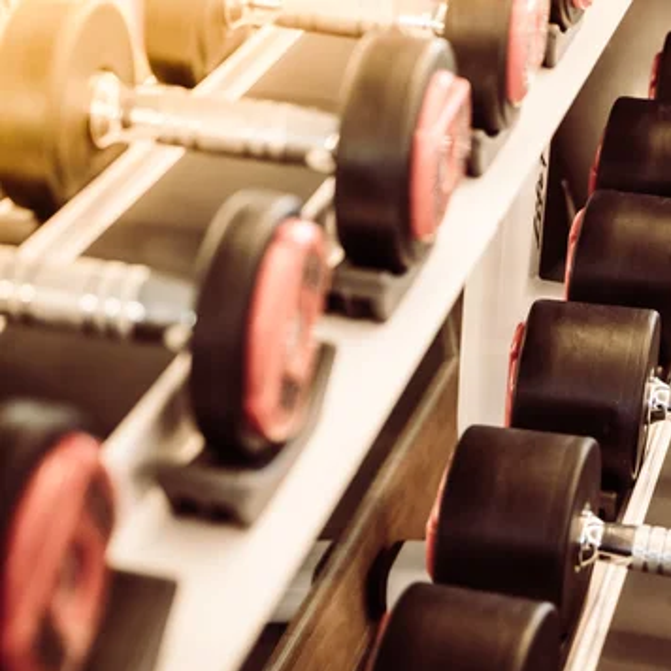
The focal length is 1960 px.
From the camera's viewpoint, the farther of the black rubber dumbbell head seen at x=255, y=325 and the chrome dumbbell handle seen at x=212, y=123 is the chrome dumbbell handle.
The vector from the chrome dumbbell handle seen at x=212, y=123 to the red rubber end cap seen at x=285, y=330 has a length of 0.196 meters.
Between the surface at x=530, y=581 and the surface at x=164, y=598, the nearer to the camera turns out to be the surface at x=164, y=598.
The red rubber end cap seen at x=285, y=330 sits 1.005 meters from the camera.
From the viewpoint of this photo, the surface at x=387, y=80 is 1.113 meters away.
